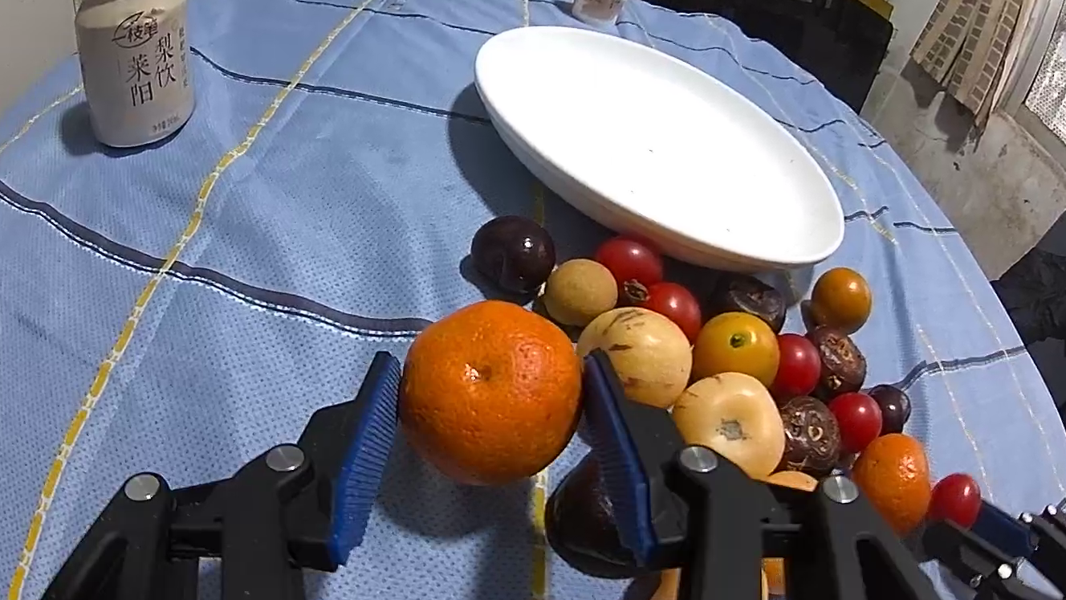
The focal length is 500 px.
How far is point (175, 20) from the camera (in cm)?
19.1
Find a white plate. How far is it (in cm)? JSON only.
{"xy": [641, 140], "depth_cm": 31.2}
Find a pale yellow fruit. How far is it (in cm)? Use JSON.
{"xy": [650, 353], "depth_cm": 14.8}
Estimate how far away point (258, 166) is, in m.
0.223
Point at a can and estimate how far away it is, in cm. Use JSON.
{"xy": [133, 49], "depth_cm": 17.7}
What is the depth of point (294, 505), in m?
0.067
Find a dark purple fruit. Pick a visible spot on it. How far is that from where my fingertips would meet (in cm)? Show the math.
Where the fingertips would meet: at (488, 373), depth ≈ 13.1 cm
Dark purple fruit: at (512, 252), depth ≈ 19.0 cm
Ahead = object depth − fingertip depth = 19.0 − 13.1 = 5.9 cm
Right of the fingertips ≈ 0.9 cm
Down from the fingertips ≈ -3.2 cm
Total distance = √(ahead² + right² + down²) = √(5.9² + 0.9² + (-3.2)²) = 6.8 cm
